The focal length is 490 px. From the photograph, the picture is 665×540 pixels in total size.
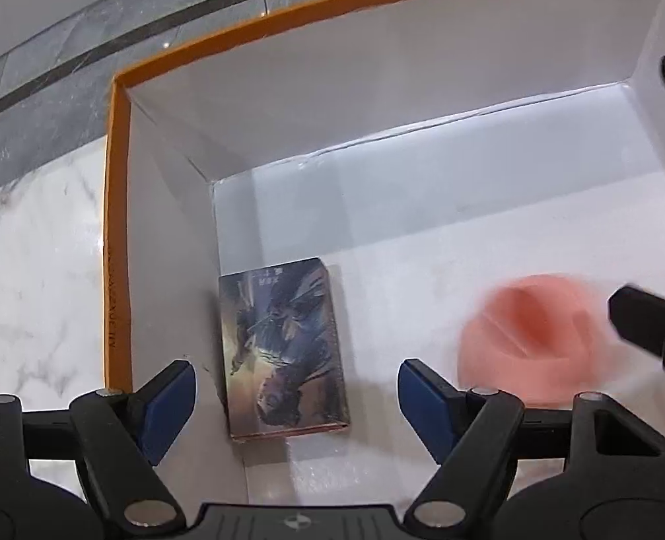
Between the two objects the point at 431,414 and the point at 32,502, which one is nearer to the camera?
the point at 32,502

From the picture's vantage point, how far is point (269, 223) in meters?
0.284

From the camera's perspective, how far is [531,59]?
0.767ft

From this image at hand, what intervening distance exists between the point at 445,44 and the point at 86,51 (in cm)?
108.0

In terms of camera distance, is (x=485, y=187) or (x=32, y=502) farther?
(x=485, y=187)

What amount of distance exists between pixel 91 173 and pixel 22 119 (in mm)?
895

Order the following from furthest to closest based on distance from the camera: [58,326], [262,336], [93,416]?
1. [58,326]
2. [262,336]
3. [93,416]

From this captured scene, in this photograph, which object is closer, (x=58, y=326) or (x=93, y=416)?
(x=93, y=416)

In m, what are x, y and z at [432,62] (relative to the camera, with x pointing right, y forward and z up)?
(0.051, 0.229, 0.103)

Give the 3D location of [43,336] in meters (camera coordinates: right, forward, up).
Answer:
(-0.200, 0.300, -0.048)

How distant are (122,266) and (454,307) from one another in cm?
16.1

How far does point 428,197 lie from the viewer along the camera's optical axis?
0.269 m

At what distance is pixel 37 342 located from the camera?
29.9 centimetres

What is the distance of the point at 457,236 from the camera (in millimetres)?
259

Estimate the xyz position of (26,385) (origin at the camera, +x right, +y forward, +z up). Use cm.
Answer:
(-21.3, 29.1, -8.4)

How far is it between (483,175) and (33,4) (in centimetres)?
127.8

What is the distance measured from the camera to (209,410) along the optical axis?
0.218m

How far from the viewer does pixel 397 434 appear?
0.235 m

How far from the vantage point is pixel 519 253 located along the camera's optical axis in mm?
249

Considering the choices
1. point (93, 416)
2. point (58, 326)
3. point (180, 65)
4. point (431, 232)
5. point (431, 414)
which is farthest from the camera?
point (58, 326)

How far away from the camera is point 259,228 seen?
0.932 feet

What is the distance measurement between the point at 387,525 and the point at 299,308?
0.182m

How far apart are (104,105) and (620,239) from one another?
3.205 ft
